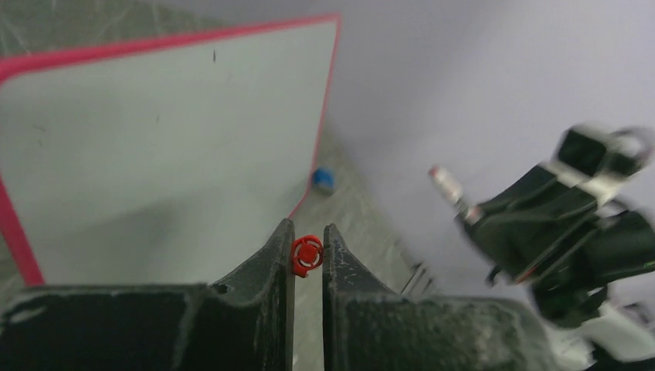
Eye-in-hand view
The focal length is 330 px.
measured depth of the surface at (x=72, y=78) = 5.6 in
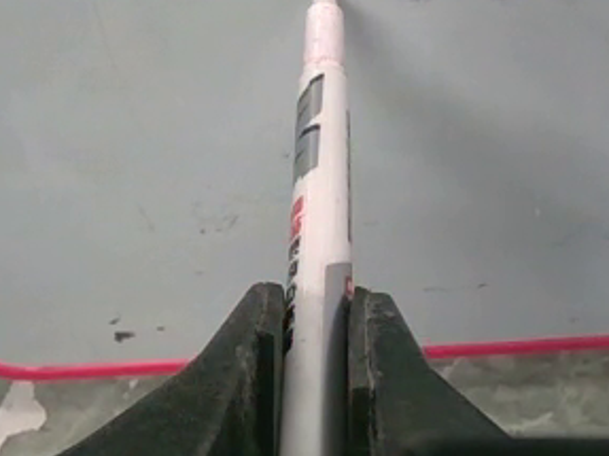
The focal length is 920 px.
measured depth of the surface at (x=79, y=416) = 12.5 in
